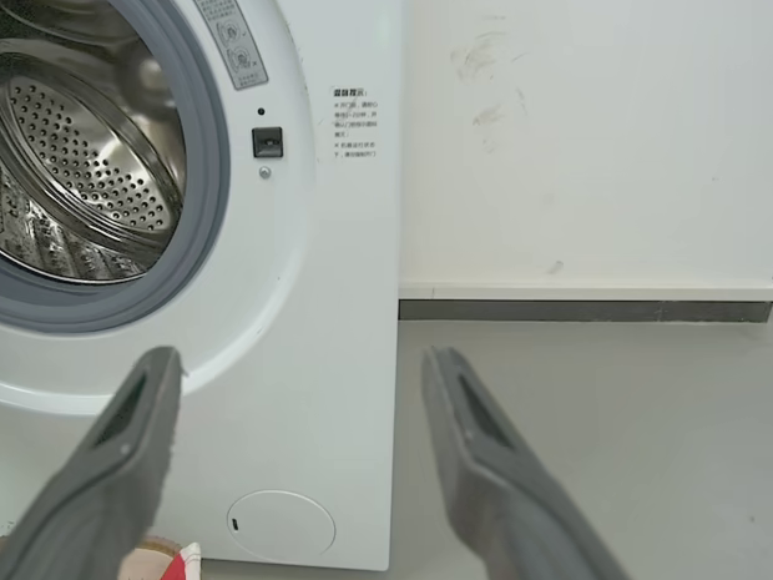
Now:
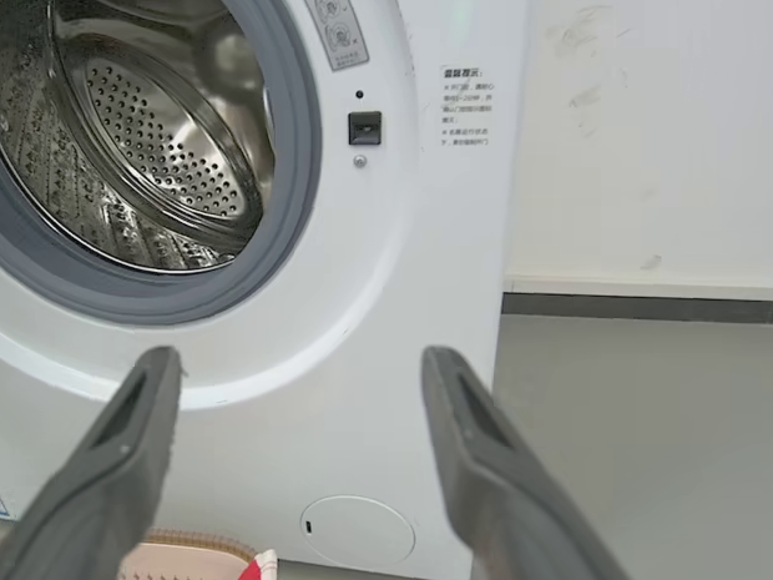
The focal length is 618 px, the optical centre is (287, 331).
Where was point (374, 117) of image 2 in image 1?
[276, 132]
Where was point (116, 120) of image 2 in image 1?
[40, 137]
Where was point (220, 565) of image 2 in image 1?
[145, 563]
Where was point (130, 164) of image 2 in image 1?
[55, 179]
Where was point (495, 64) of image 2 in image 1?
[378, 84]
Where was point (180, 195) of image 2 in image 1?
[106, 210]
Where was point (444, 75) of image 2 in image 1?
[334, 94]
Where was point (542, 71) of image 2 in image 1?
[448, 93]
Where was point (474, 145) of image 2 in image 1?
[363, 157]
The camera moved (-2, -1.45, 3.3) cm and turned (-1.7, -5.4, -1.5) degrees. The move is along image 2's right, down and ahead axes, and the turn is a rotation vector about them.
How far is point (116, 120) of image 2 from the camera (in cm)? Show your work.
Match in image 1: (40, 137)
Lens distortion: small
With the camera's turn undone = (40, 137) rotated by (1.7, 5.4, 1.5) degrees = (108, 118)
Parallax in x = 108 − 116 = -8 px, too small to triangulate
Depth ≈ 82.0 cm
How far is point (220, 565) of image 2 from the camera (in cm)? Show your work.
Match in image 1: (145, 563)
Lens distortion: small
With the camera's turn undone = (145, 563) rotated by (1.7, 5.4, 1.5) degrees = (201, 536)
Parallax in y = 536 − 565 = -29 px
Pixels from centre = 536 − 331 = 205 px
Depth = (focal length × move down − pixels from centre × move ahead) ÷ parallax = (618 × (-1.45) − 205 × 3.3) ÷ (-29) = (-896.1 − 676.5) ÷ (-29) = -1572.6 ÷ (-29) = 54.2 cm
